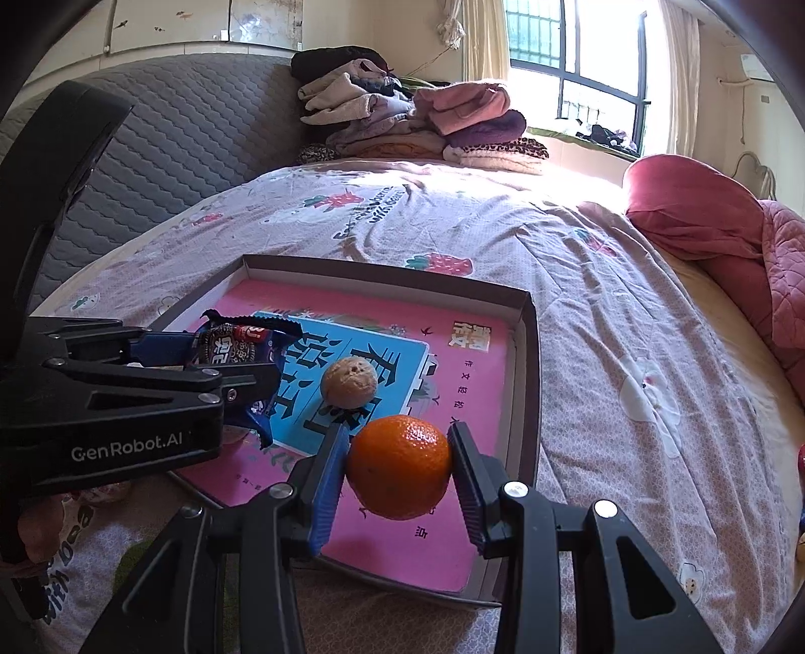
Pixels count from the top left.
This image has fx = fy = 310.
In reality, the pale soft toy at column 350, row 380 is 1.3 inches wide.
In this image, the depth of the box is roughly 8.1 inches.
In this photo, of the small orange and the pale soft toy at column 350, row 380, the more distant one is the pale soft toy.
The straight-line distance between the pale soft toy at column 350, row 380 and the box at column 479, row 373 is 3.5 inches.
